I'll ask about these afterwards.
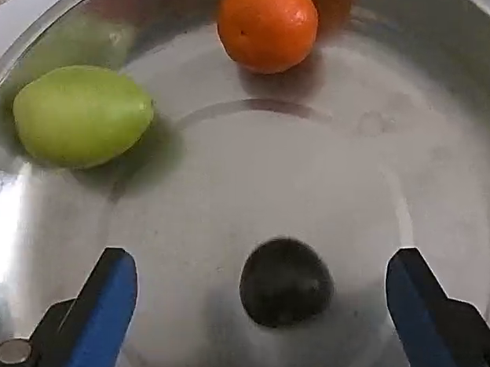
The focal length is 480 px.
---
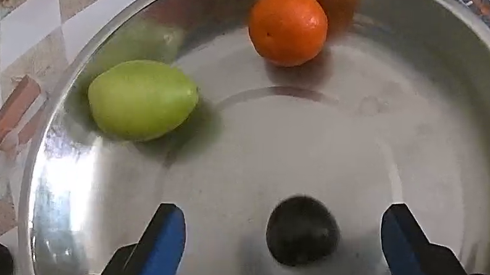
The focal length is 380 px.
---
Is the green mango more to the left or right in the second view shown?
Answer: Left.
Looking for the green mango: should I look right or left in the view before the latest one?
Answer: Left.
